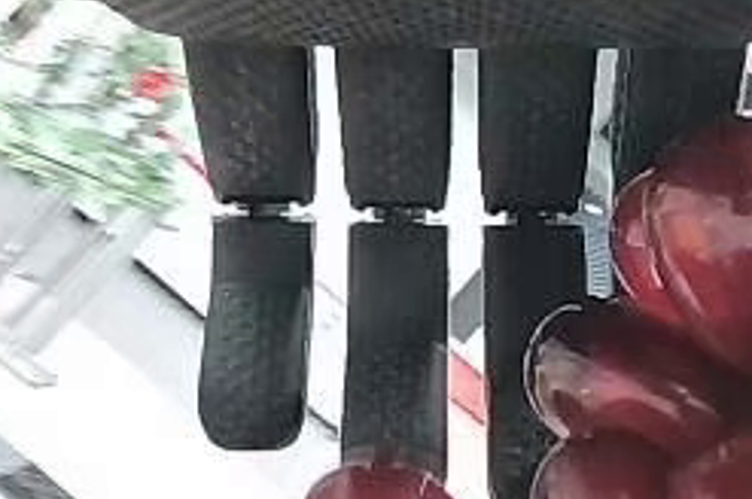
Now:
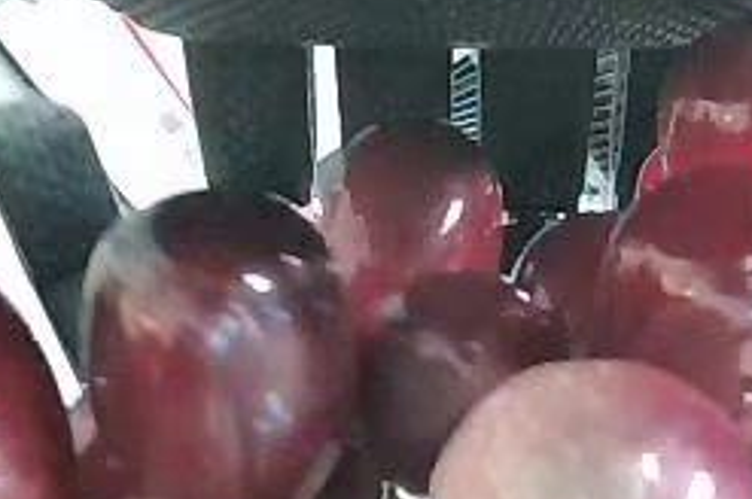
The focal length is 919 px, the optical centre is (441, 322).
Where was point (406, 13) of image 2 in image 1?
on the gripper
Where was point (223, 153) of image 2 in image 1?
on the gripper
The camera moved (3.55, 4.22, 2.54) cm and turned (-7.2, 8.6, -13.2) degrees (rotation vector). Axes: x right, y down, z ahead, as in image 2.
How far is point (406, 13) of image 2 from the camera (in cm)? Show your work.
In image 1: it moves with the camera, so can't triangulate
Depth: about 8.1 cm
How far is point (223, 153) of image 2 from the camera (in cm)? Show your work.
In image 1: it moves with the camera, so can't triangulate
Depth: about 12.2 cm
